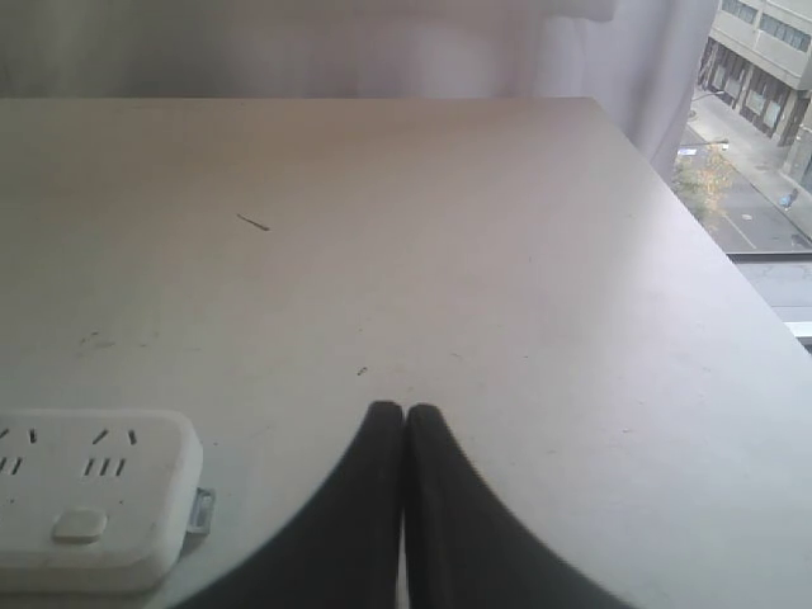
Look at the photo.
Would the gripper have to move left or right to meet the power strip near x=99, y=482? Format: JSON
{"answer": "left"}
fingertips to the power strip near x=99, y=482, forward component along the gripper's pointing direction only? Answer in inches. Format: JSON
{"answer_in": 4.0}
